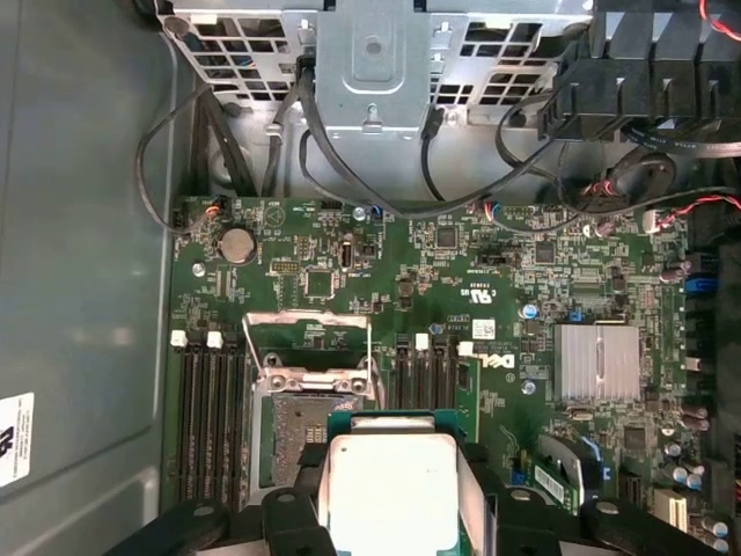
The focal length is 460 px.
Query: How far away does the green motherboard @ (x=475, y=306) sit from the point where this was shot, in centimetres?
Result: Approx. 26.8 centimetres.
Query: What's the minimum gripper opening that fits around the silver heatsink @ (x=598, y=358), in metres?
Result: Approx. 0.047 metres.
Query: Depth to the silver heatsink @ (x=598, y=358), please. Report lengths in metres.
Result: Approx. 0.256 metres.
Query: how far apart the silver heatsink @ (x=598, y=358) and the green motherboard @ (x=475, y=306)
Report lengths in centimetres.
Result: Approx. 7.3 centimetres.
